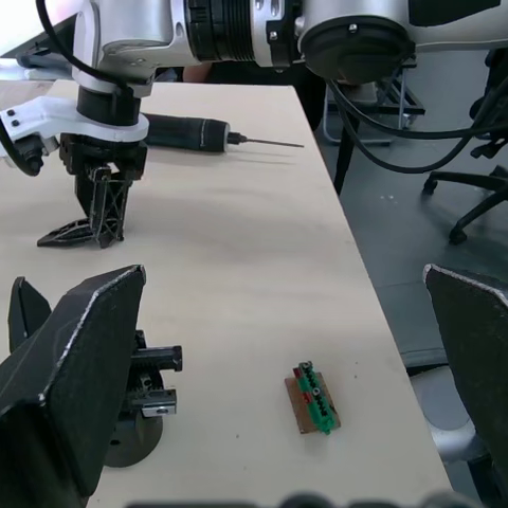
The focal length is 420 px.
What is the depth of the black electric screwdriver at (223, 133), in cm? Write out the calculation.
Actual size ≈ 3.7 cm
Edges: (222, 152), (225, 122)
Size in the image = sqrt((225 - 222)^2 + (152 - 122)^2) = 30 px
Distance from the camera = focal length * actual size / size in the image = 420 * 3.7 / 30 = 51.8 cm
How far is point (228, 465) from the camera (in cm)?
25.3
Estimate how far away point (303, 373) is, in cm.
28.3
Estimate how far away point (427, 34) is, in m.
0.26
